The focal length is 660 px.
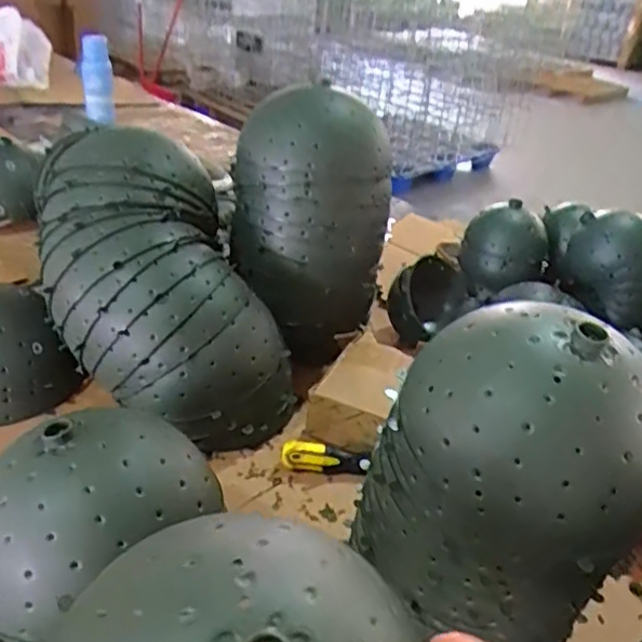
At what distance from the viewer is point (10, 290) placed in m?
0.86

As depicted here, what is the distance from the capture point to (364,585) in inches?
12.74

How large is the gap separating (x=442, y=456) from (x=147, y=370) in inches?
14.82

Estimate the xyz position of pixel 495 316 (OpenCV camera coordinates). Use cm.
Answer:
(13.0, -0.4, 49.4)

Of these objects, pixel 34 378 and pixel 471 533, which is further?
pixel 34 378

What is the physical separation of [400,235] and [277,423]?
65.2 cm

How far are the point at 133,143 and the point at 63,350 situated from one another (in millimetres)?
260

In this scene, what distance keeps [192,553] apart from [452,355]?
240 mm

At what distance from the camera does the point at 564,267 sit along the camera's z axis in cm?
101.9

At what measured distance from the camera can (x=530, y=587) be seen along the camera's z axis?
480 millimetres

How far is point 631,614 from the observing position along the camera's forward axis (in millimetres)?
654

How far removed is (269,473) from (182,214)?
1.043ft

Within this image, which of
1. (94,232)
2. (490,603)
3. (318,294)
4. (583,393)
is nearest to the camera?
(583,393)

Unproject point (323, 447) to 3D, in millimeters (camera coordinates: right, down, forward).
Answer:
(3, 146, 761)

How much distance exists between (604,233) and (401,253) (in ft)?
1.14

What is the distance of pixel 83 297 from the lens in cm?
71.7

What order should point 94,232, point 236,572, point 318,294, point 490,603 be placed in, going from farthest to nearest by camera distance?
point 318,294 > point 94,232 > point 490,603 > point 236,572

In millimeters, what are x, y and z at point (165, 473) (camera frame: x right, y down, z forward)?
(-123, 121, 525)

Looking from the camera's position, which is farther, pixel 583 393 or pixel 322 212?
pixel 322 212

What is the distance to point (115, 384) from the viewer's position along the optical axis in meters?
0.74

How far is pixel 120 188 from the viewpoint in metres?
0.76

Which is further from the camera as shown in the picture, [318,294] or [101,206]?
[318,294]

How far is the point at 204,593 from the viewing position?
29.1 cm
